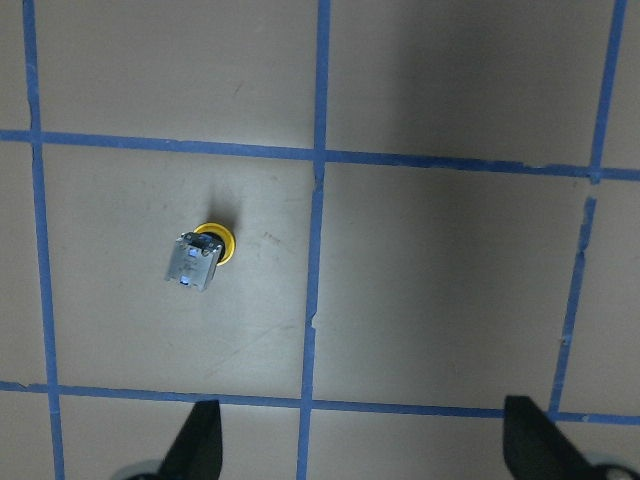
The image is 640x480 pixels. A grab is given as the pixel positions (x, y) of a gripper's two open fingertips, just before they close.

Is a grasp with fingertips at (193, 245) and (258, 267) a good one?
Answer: No

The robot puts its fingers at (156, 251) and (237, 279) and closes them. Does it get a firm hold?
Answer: Yes

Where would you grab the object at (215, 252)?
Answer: [[167, 243], [232, 265]]

